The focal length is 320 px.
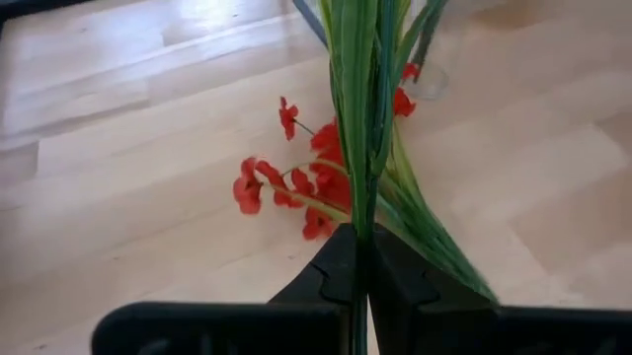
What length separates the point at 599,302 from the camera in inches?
8.59

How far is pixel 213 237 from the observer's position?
9.82 inches

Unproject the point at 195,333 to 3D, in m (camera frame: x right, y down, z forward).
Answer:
(-0.014, 0.018, 0.036)

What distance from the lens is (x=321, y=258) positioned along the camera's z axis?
0.07 m

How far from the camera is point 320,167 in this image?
0.891 feet

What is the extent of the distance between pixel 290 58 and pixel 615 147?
1.060 feet

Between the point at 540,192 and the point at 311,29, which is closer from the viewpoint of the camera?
the point at 540,192

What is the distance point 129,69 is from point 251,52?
0.14 metres

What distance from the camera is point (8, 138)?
11.93 inches

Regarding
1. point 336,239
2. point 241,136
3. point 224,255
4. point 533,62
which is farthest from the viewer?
point 533,62

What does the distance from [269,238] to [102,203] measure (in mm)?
147

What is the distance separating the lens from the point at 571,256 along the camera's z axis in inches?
9.22

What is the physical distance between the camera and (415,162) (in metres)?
0.28

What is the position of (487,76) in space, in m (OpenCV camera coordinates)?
(0.176, -0.109, 0.332)

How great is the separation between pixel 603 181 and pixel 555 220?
0.06 meters

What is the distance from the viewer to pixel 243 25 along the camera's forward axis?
388 mm

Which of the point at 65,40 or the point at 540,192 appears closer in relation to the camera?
the point at 540,192

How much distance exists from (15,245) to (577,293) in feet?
1.38

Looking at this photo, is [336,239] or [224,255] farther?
[224,255]

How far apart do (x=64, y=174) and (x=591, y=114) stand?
19.33 inches

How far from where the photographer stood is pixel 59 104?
1.068 ft

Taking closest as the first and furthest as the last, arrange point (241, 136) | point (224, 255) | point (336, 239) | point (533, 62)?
point (336, 239)
point (224, 255)
point (241, 136)
point (533, 62)

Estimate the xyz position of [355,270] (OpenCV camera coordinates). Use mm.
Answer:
(8, 20, 71)
